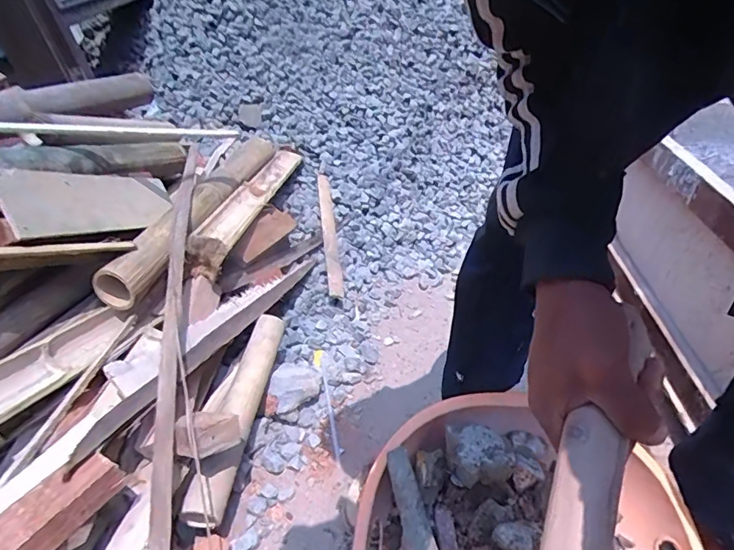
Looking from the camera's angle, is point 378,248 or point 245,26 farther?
point 245,26

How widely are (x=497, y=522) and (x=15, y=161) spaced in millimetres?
743

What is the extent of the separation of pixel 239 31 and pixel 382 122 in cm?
51.9

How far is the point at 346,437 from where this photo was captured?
2.526 feet

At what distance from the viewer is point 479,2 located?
0.320 metres

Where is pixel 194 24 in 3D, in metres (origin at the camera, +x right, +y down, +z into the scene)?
(-0.488, -0.708, 1.365)

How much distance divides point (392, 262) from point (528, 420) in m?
0.543

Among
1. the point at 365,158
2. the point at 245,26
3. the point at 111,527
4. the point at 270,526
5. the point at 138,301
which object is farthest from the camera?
the point at 245,26

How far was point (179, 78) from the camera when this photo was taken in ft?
3.999

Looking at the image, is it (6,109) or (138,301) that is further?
(6,109)

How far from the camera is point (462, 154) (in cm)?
145.0

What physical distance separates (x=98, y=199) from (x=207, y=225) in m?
0.181

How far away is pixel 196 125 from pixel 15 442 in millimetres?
908

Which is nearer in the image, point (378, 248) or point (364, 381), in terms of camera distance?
point (364, 381)

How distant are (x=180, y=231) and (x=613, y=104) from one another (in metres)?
0.696

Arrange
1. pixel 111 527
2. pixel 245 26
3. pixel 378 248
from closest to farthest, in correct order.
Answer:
pixel 111 527 < pixel 378 248 < pixel 245 26

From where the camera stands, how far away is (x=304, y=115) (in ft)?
4.478

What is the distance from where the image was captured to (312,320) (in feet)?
3.187

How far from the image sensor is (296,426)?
76.7 centimetres

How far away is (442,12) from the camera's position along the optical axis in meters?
1.550

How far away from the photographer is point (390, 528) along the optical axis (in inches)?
23.75

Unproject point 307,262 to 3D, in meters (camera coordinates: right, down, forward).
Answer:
(-0.128, -0.028, 1.043)

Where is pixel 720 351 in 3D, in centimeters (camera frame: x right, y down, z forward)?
(57.1, 12.3, 78.0)
